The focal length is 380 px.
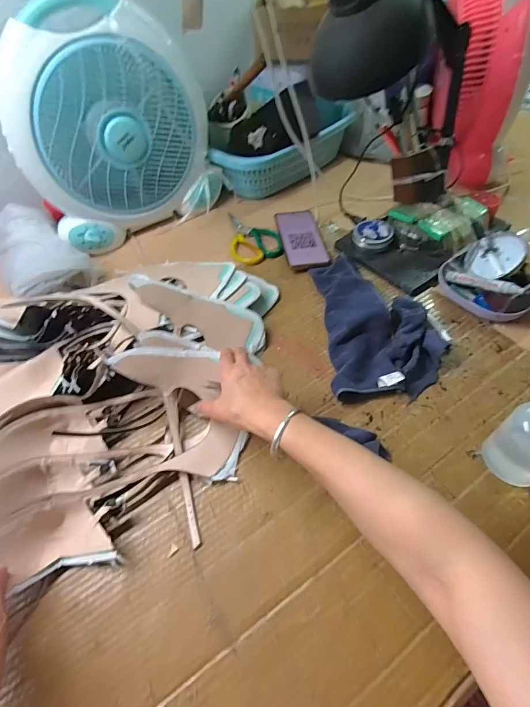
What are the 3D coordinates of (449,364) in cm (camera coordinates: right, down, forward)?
(26.0, 1.6, 53.8)

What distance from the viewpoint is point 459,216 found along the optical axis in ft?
2.17

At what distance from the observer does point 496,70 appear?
0.67 meters

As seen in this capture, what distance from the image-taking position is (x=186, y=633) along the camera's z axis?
1.243 feet

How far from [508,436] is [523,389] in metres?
0.13

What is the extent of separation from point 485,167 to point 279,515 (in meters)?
0.80

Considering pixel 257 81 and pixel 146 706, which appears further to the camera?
pixel 257 81

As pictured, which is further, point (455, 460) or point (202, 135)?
point (202, 135)

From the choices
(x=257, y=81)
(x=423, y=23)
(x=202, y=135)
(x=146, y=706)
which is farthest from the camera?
(x=257, y=81)

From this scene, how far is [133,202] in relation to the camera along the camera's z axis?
74.3 cm

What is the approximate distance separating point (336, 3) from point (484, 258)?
400 millimetres

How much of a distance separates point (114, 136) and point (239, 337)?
0.42 metres

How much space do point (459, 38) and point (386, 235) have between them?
0.28m

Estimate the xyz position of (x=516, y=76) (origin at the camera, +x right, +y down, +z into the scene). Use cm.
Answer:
(43.1, -47.5, 64.8)

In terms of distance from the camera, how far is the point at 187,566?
414 millimetres

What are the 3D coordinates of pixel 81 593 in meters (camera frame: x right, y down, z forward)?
(-0.196, 0.255, 0.404)

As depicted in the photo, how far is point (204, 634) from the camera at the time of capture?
1.237ft

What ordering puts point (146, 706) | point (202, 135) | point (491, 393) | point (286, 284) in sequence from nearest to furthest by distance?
point (146, 706) < point (491, 393) < point (286, 284) < point (202, 135)

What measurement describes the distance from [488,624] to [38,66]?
2.699 feet

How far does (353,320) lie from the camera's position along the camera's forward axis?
0.56 m

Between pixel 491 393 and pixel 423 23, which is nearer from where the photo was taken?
pixel 423 23

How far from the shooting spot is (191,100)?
0.70 meters

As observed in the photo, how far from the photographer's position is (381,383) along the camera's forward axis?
50.7 cm
